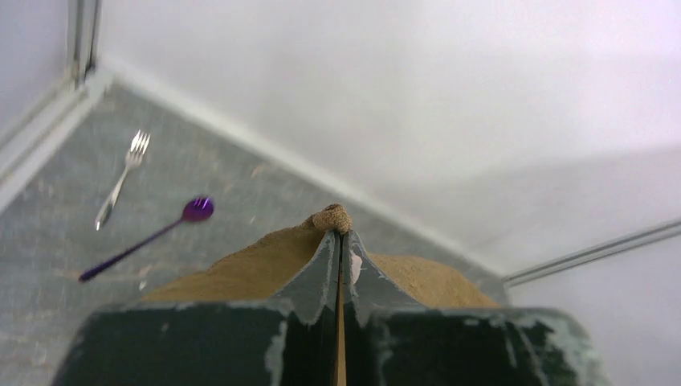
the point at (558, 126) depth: 64.0 cm
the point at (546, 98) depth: 59.8 cm
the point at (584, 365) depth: 3.0 cm
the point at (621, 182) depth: 72.8 cm
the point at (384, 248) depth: 80.0 cm
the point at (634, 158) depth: 67.7 cm
